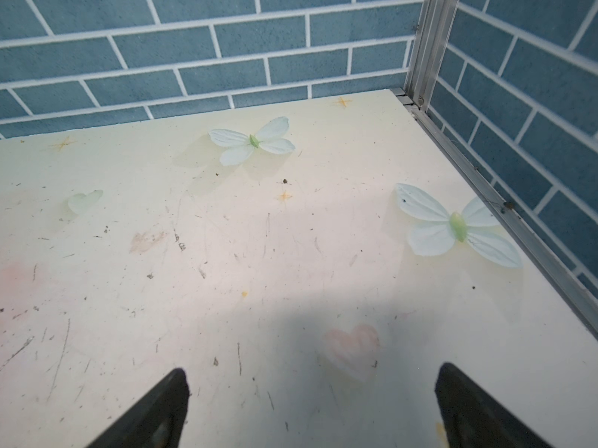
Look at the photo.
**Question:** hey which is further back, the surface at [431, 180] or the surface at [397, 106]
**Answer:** the surface at [397, 106]

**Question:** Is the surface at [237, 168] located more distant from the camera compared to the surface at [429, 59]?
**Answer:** no

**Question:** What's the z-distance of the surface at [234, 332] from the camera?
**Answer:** 17.2 cm

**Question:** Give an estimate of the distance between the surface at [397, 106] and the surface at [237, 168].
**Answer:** 24.2 cm

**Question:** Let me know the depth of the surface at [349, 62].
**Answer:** 39.1 cm

